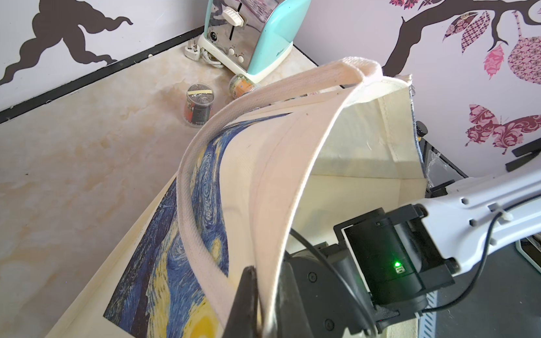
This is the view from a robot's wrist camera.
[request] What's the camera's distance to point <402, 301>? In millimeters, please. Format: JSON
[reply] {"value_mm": 206}
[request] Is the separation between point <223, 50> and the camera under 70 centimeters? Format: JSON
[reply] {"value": true}
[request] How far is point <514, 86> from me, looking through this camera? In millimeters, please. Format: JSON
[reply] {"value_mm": 582}
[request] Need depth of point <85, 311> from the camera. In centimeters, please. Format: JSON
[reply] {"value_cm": 27.6}
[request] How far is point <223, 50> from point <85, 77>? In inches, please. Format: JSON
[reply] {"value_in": 11.6}
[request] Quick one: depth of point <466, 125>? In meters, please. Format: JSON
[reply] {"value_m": 0.690}
